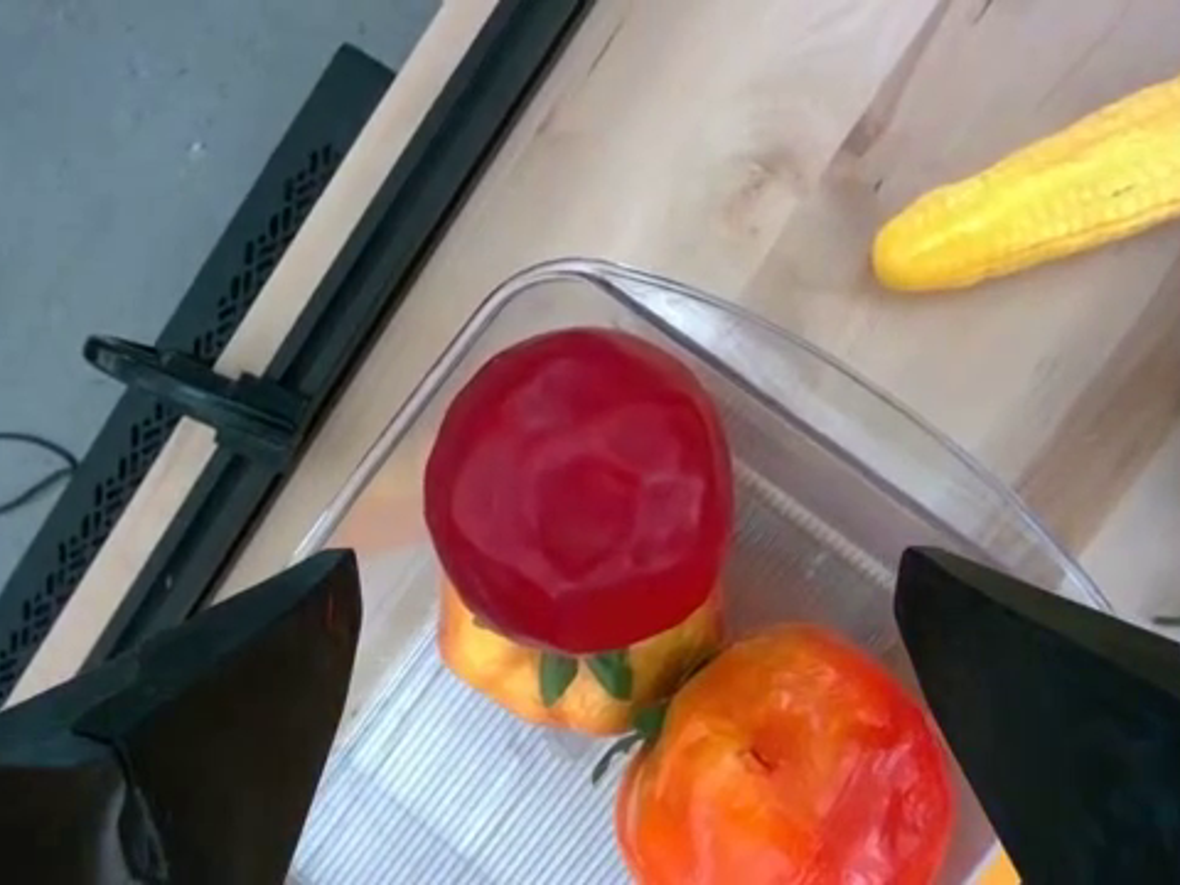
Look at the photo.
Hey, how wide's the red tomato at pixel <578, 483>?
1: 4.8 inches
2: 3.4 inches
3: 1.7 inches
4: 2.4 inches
4: 2.4 inches

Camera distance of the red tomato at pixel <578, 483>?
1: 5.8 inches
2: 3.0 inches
1: 5.8 inches

